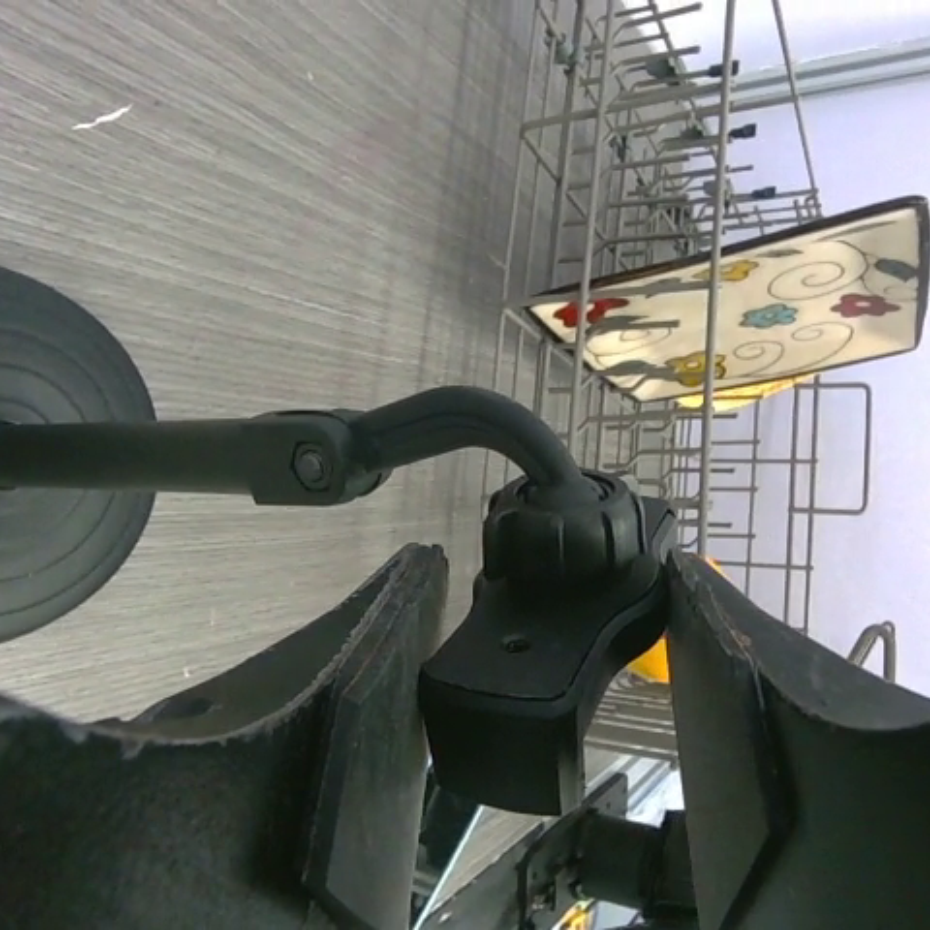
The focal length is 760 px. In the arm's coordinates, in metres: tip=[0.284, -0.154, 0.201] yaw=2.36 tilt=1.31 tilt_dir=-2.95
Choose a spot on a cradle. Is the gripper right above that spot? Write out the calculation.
Cradle: at (526, 679)
Where the gripper would land: (27, 543)
Offset right in the image ≈ -0.034 m (measured parallel to the ground, though from here the point appears right of the landing spot)
Offset up in the image ≈ -0.014 m
Image right, in the arm's axes = (cos(yaw), sin(yaw)) = (cos(2.36), sin(2.36)) = (-0.710, 0.704)
Image up, in the arm's axes = (-sin(yaw), cos(yaw)) = (-0.704, -0.710)
Move = offset right × image right + offset up × image up = -0.034 × (-0.710, 0.704) + (-0.014) × (-0.704, -0.710) = (0.034, -0.014) m
Goal = tip + move = (0.284, -0.154) + (0.034, -0.014) = (0.318, -0.168) m
Length of the move = √(0.034² + (-0.014)²) = 0.037 m
Lined up (within 0.02 m)? 0.037 ≥ 0.02, so no
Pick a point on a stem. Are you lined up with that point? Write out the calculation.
Stem: at (159, 452)
Where the gripper would land: (27, 543)
Offset right in the image ≈ -0.018 m (measured parallel to the ground, though from here the point appears right of the landing spot)
Offset up in the image ≈ 0.024 m
Image right, in the arm's axes = (cos(yaw), sin(yaw)) = (cos(2.36), sin(2.36)) = (-0.710, 0.704)
Image up, in the arm's axes = (-sin(yaw), cos(yaw)) = (-0.704, -0.710)
Move = offset right × image right + offset up × image up = -0.018 × (-0.710, 0.704) + 0.024 × (-0.704, -0.710) = (-0.004, -0.030) m
Goal = tip + move = (0.284, -0.154) + (-0.004, -0.030) = (0.280, -0.184) m
Length of the move = √((-0.004)² + (-0.030)²) = 0.030 m
Lined up (within 0.02 m)? 0.030 ≥ 0.02, so no
